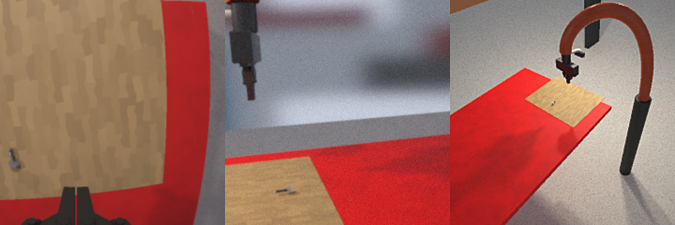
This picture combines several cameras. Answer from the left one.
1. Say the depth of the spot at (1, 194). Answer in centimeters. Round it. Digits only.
30
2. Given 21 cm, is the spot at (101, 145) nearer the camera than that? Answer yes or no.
no
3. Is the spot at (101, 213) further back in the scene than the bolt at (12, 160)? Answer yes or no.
yes
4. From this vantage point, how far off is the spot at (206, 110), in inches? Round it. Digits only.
12
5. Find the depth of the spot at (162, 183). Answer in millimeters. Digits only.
334
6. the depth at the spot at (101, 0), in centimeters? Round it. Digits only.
25
